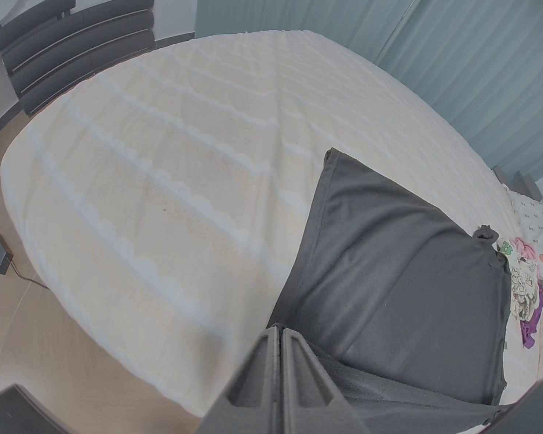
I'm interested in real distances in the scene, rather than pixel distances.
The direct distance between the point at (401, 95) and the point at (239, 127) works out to 817 mm.
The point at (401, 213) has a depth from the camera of 244 mm.
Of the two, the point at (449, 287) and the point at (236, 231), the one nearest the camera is the point at (236, 231).
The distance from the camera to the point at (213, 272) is 156 mm.
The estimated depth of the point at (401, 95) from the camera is 643 mm.
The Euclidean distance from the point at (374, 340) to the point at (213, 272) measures 168 mm.
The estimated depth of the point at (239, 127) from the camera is 254 mm.
